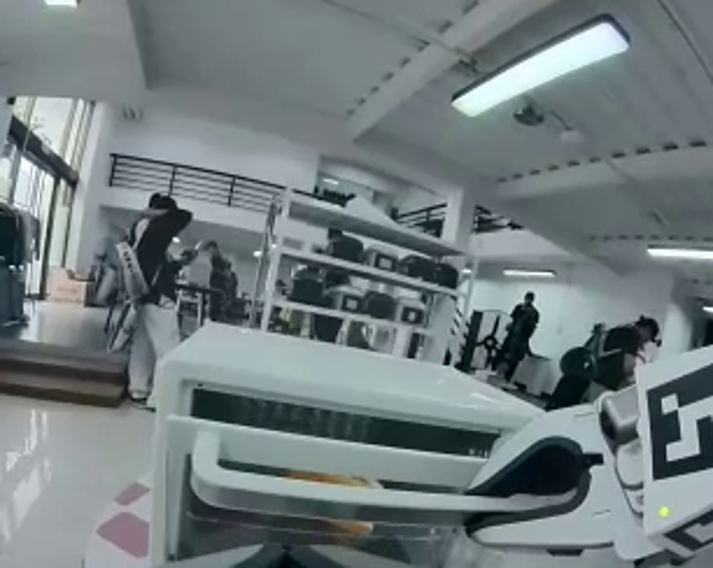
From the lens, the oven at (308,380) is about 0.29 meters away.
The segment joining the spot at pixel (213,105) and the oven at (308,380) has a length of 3.52 meters.
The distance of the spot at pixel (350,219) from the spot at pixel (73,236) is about 4.61 meters.
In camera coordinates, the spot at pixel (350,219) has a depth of 3.19 meters.
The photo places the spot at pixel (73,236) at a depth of 4.63 meters.
